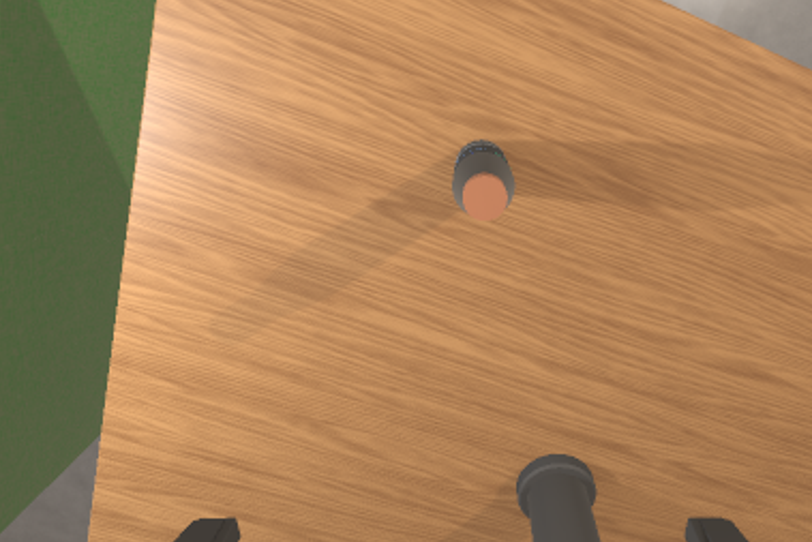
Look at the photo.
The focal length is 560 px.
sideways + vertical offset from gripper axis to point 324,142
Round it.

left by 13 centimeters; up by 1 centimeter

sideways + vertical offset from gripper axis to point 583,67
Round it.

right by 9 centimeters; up by 7 centimeters

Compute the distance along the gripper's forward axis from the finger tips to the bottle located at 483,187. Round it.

29 centimeters

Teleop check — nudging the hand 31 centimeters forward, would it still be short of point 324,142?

yes

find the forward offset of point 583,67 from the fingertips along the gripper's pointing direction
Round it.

44 centimeters

